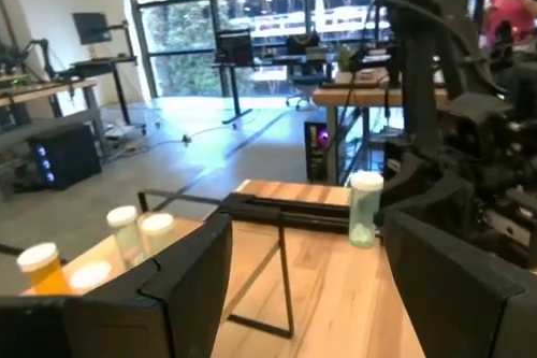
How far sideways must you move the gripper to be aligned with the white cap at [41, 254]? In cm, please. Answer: left by 20.3
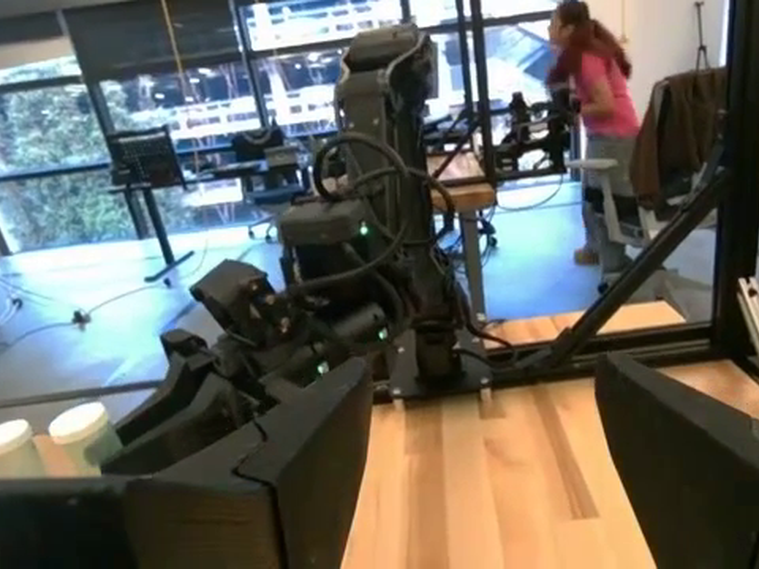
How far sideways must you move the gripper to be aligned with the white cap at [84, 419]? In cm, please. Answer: left by 22.0
